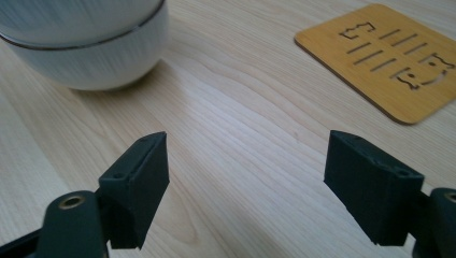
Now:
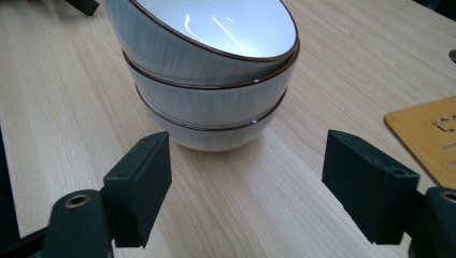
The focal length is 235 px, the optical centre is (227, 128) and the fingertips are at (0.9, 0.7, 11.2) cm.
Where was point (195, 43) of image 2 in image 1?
out of view
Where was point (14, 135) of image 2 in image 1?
out of view
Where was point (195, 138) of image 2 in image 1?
[67, 65]
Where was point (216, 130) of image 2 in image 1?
[81, 47]
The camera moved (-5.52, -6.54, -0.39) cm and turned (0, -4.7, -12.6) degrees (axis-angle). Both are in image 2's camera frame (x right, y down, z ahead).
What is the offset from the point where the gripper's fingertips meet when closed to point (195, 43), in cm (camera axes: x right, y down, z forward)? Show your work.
Match in image 1: out of view, so can't triangulate
Depth by eye ≈ 10.0 cm
Right of the camera = (x - centre x) * depth / focal length = (195 - 227) * 10.0 / 235 = -1.4 cm
Down from the camera = (y - centre y) * depth / focal length = (43 - 128) * 10.0 / 235 = -3.6 cm
From the fingertips = (right, down, depth) - fingertips = (-1.4, -3.6, 10.0) - (0.9, 0.7, 11.2) = (-2.3, -4.3, -1.2) cm
Would the fingertips close on that exact spot? no
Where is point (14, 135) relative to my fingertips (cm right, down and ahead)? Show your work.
Match in image 1: out of view, so can't triangulate
Depth by eye ≈ 20.6 cm
Right of the camera ≈ -18.9 cm
Down from the camera ≈ 0.6 cm
From the fingertips = (right, down, depth) - fingertips = (-18.9, 0.6, 20.6) - (0.9, 0.7, 11.2) = (-19.8, -0.1, 9.4) cm
Would the fingertips close on that exact spot? no
